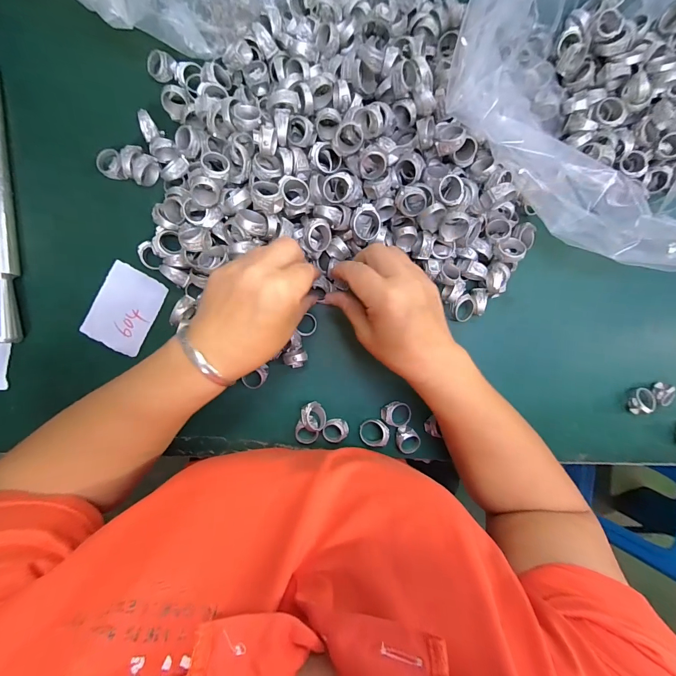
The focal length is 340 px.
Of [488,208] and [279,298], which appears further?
[488,208]

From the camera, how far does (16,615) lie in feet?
0.483

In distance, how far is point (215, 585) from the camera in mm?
177

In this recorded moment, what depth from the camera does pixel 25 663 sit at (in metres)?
0.134

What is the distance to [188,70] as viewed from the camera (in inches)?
12.01

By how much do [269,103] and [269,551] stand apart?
1.073 feet

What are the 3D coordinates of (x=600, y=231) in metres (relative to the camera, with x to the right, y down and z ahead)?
(0.244, -0.100, 0.317)

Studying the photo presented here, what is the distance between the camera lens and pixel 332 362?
1.131ft

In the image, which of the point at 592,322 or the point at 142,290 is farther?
the point at 592,322

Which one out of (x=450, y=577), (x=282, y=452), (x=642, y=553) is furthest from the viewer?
(x=642, y=553)

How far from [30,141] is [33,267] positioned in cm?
11.5

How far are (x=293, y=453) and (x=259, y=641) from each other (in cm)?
14.5

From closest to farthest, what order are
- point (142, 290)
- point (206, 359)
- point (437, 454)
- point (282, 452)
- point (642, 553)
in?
point (206, 359), point (282, 452), point (142, 290), point (437, 454), point (642, 553)

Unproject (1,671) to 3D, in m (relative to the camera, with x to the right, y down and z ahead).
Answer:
(-0.129, 0.128, 0.130)

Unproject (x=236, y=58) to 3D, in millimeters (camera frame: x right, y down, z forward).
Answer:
(-88, -242, 295)

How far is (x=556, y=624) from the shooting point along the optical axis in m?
0.184

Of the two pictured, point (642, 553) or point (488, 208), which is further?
point (642, 553)

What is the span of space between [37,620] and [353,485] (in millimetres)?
178

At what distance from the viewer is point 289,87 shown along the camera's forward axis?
28.2 cm

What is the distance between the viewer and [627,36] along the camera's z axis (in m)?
0.319

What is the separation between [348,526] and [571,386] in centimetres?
30.9

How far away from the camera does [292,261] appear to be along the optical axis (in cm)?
26.2

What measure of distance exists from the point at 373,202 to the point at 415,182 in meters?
0.041
